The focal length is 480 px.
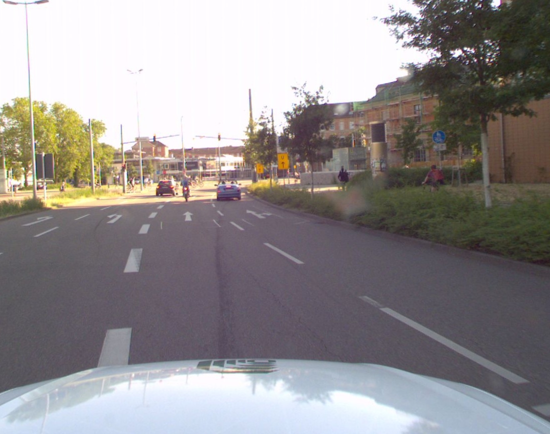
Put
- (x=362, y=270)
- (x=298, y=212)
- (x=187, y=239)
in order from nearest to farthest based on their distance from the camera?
(x=362, y=270) → (x=187, y=239) → (x=298, y=212)

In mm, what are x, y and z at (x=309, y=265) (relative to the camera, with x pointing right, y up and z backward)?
(552, -813, -8580)

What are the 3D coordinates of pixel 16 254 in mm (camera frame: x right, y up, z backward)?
(-5631, -799, -10105)

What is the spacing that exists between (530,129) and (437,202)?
21.1 m

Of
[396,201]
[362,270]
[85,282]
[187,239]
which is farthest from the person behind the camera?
[396,201]

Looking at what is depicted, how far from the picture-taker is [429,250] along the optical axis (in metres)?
10.0

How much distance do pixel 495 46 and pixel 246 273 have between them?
6.32 m

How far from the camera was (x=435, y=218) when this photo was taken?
33.6ft

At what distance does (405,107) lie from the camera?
64553mm

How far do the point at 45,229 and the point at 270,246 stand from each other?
8.39 m

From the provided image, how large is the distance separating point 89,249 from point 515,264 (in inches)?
329

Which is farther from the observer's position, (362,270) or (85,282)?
(362,270)

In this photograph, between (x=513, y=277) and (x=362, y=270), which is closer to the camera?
(x=513, y=277)

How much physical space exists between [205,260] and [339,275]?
2.70 meters

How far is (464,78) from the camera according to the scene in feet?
33.2

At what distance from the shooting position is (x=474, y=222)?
32.4ft

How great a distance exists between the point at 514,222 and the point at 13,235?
1267 cm

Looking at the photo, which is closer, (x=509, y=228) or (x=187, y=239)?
(x=509, y=228)

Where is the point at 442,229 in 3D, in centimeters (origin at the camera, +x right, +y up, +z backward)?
(332, -22, -1021)

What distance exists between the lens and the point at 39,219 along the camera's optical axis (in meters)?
19.8

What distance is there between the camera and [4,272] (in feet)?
26.6

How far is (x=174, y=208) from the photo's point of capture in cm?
2602

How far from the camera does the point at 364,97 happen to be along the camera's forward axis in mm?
69697
